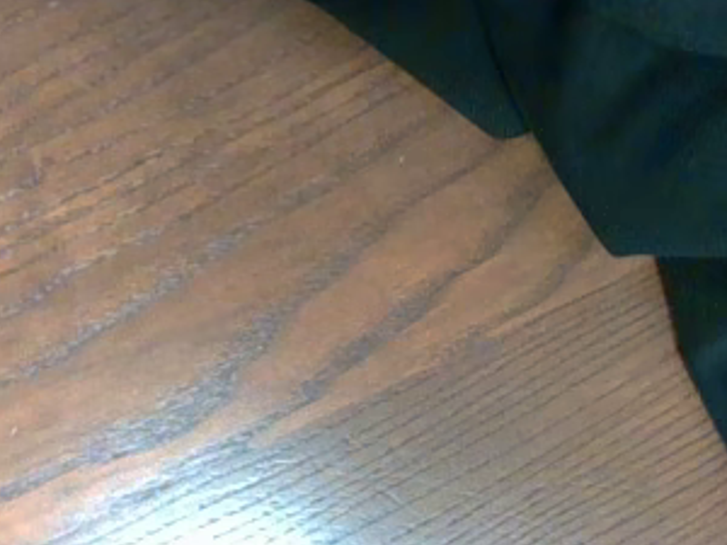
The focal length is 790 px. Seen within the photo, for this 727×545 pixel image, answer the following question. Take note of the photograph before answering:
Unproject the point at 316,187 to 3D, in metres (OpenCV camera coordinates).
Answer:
(-0.014, -0.025, 0.236)

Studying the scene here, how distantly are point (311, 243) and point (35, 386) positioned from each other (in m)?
0.092

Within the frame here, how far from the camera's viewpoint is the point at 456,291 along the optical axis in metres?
0.243

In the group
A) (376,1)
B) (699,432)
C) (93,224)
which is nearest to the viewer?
(376,1)

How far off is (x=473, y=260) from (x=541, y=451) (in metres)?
0.064

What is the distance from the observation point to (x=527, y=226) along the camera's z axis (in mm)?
244

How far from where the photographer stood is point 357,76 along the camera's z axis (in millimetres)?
236

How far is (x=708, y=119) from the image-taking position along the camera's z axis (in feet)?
0.689

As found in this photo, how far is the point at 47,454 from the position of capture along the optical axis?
0.232 m

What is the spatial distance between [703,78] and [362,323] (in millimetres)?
116

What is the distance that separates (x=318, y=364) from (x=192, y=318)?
40 mm

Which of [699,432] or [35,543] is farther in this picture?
[699,432]

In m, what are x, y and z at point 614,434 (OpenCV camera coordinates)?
(0.079, 0.051, 0.250)

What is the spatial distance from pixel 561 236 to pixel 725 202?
0.159 ft

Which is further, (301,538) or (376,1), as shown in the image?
(301,538)

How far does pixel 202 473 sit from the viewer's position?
237 mm

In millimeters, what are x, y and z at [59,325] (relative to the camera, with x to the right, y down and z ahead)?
(-90, 16, 230)

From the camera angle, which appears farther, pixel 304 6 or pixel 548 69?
pixel 304 6

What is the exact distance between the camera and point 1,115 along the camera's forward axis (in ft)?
0.739

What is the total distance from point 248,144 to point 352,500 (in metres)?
0.113

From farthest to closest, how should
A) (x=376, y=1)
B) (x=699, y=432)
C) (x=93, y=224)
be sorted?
(x=699, y=432)
(x=93, y=224)
(x=376, y=1)

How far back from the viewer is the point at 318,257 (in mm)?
237

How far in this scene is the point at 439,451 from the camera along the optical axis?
244 mm
